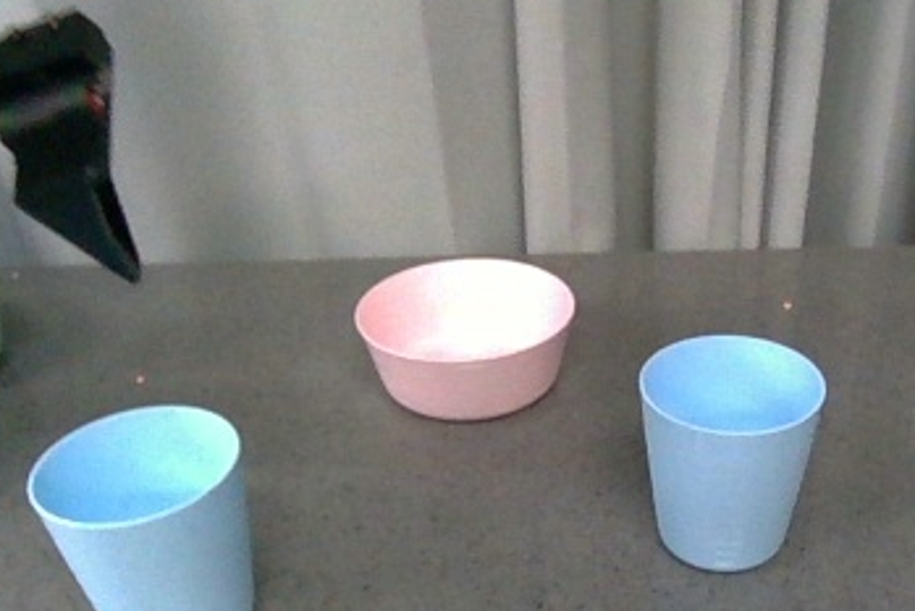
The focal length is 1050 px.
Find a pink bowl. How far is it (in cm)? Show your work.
Position in the image: (465, 336)
Edges: (365, 340), (564, 340)
Apparent span = 564 - 365 = 199 px
Physical span ~ 11.1 cm
Distance = focal length * physical span / apparent span = 1050 * 11.1 / 199 = 58.6 cm
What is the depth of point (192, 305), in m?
0.684
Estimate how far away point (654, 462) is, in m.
0.447
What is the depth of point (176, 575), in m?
0.385
